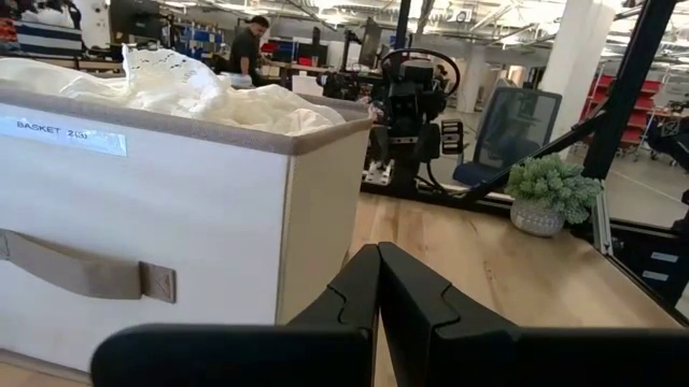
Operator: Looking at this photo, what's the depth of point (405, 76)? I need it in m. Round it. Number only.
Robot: 0.56
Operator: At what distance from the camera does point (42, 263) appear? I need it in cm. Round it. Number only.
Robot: 24
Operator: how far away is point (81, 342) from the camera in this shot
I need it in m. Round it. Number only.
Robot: 0.26
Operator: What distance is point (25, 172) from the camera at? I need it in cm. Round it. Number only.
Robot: 22
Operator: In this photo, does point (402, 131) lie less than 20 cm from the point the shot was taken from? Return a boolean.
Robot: False
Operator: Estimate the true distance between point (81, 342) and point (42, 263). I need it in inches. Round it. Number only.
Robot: 3
